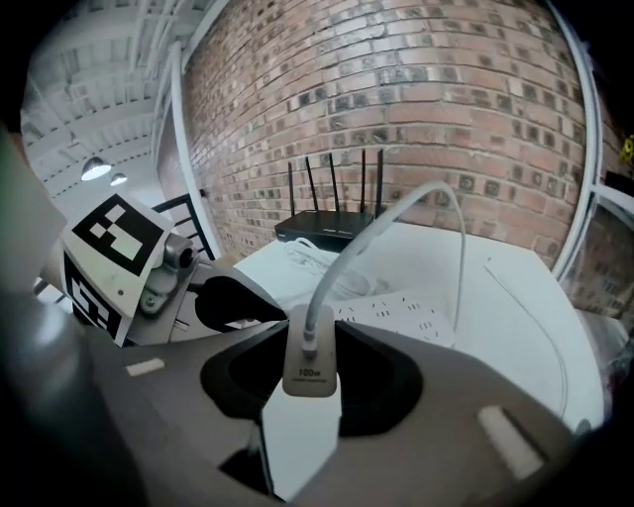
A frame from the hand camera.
The spot at (242, 268) lies at roughly 12.9 inches from the camera.
The spot at (292, 254) lies at roughly 12.0 inches from the camera.
The spot at (403, 192) lies at roughly 15.8 inches from the camera.
The spot at (410, 318) lies at roughly 6.7 inches from the camera.
The spot at (347, 197) lies at roughly 20.3 inches from the camera.
The spot at (439, 306) lies at roughly 6.9 inches from the camera.
In this image, the depth of the spot at (327, 206) is roughly 22.8 inches.
